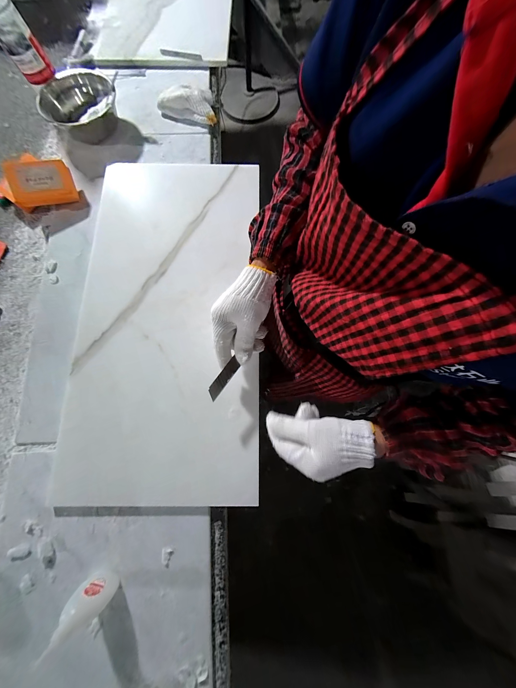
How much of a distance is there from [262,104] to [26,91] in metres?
1.55

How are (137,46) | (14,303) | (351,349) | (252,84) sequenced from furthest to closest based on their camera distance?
(252,84) > (137,46) > (14,303) > (351,349)

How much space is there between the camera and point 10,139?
19.39 inches

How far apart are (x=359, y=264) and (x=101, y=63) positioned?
2.606ft

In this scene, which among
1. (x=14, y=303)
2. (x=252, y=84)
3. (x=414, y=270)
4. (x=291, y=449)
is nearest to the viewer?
(x=414, y=270)

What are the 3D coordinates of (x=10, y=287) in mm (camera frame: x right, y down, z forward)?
(-457, -105, 412)

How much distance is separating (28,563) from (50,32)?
1.13 metres

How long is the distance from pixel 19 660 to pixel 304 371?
1.744 ft

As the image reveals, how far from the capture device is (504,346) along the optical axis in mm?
124

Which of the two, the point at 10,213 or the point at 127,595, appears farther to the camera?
the point at 10,213

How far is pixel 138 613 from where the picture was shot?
29.5 centimetres

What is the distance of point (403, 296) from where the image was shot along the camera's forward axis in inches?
6.45

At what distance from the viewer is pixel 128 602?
0.30 meters

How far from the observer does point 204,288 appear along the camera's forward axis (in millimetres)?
396

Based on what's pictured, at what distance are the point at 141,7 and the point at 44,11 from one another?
28.1cm

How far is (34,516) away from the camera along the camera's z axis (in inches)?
12.54

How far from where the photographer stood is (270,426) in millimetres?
299

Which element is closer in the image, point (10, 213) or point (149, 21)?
point (10, 213)

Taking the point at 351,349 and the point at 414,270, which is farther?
the point at 351,349

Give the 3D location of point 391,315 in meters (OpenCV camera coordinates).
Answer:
(0.101, -0.022, 0.168)

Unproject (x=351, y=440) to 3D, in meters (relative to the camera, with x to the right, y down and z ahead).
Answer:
(0.107, 0.110, 0.255)

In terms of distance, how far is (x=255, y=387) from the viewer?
352 mm

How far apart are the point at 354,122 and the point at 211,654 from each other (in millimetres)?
585
